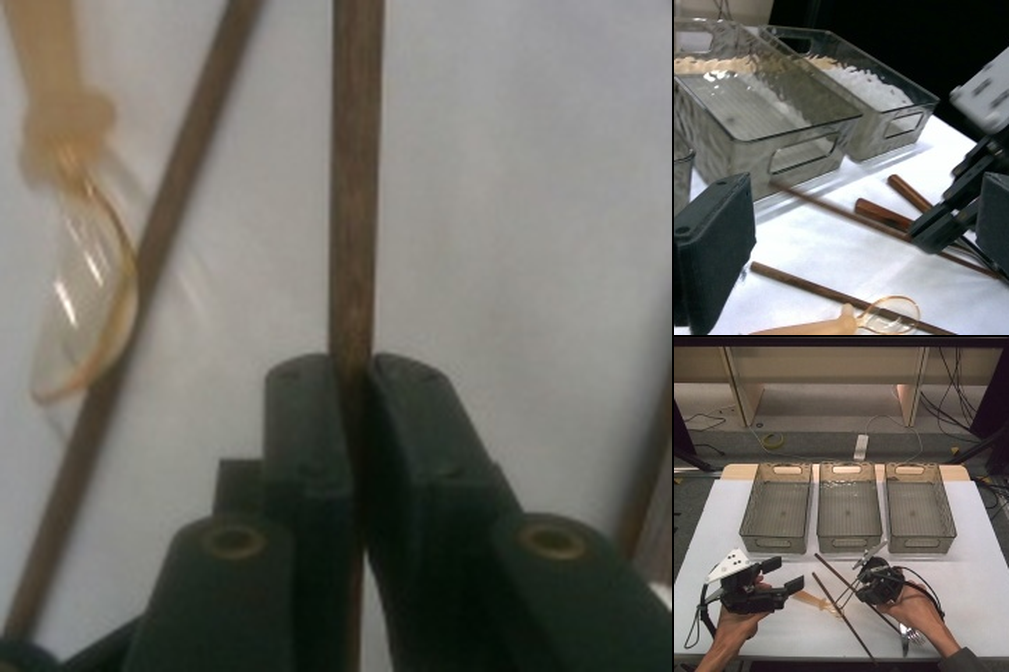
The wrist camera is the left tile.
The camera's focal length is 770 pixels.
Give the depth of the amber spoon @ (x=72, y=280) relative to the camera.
15.2 centimeters

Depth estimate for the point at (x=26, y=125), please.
15.8 centimeters

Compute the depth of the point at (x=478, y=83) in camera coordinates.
15.6 centimeters

